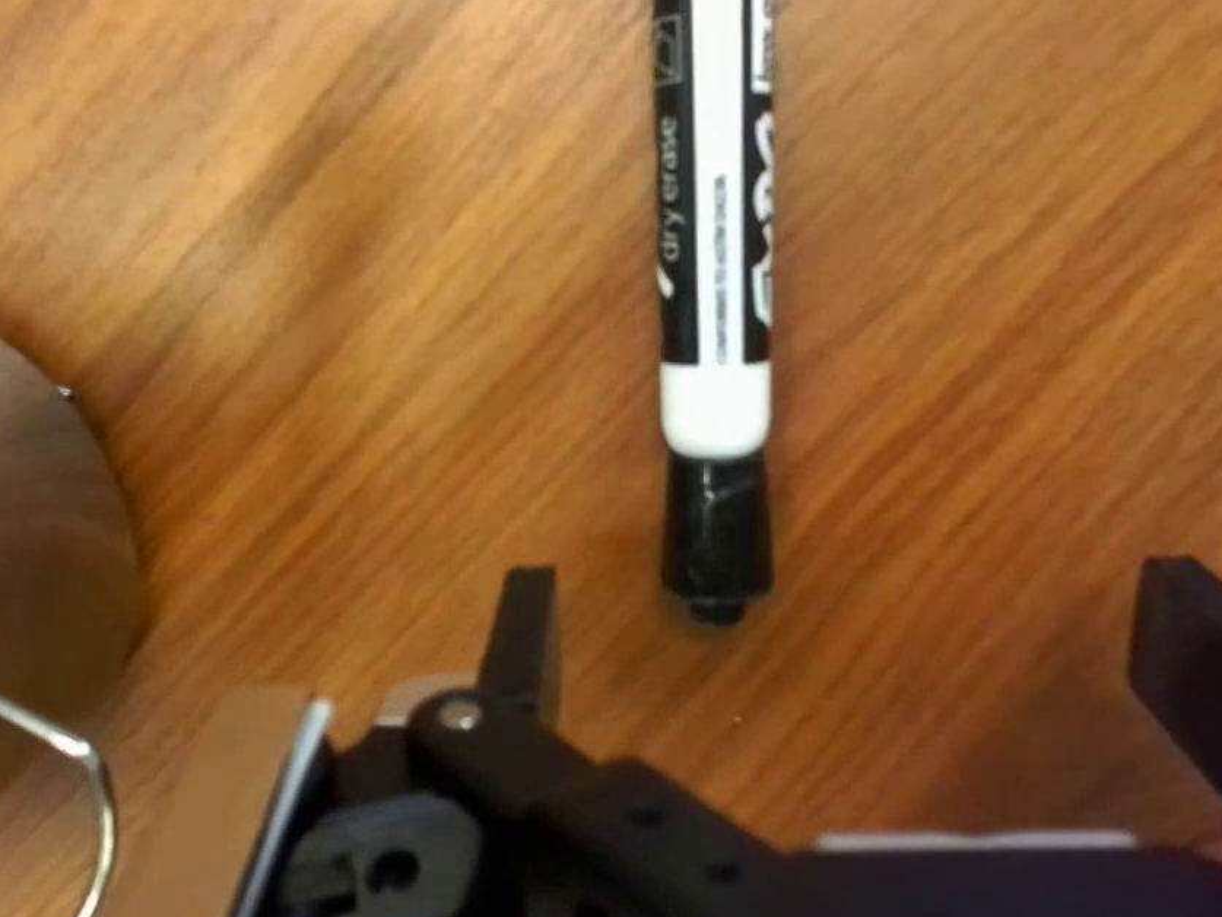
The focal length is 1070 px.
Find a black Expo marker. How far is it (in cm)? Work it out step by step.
Location: (720, 200)
Opposite edges: (659, 286), (770, 286)
Apparent span = 770 - 659 = 111 px
Physical span: about 1.7 cm
Depth = focal length * physical span / apparent span = 1070 * 1.7 / 111 = 16.4 cm
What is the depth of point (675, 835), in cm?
8.8
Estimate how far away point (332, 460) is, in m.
0.186
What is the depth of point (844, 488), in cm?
18.8
